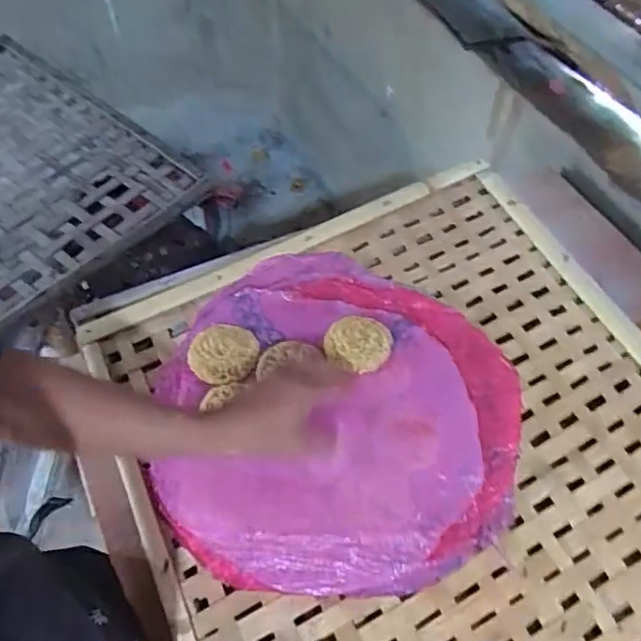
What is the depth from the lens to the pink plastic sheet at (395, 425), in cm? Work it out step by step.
Edges: (152, 389), (520, 389)
True size across the line of sight ≈ 41.7 cm
Size in pixels = 520 − 152 = 368 px
Focal length ≈ 600 px
Depth = focal length × true size ÷ size in pixels = 600 × 41.7 ÷ 368 = 68.0 cm
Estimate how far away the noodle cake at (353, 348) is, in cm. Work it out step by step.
Edges: (322, 344), (393, 344)
True size across the line of sight ≈ 8.4 cm
Size in pixels = 393 − 322 = 71 px
Depth = focal length × true size ÷ size in pixels = 600 × 8.4 ÷ 71 = 71.0 cm
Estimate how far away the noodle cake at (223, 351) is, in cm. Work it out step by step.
Edges: (187, 353), (259, 353)
True size across the line of sight ≈ 8.4 cm
Size in pixels = 259 − 187 = 72 px
Depth = focal length × true size ÷ size in pixels = 600 × 8.4 ÷ 72 = 70.0 cm
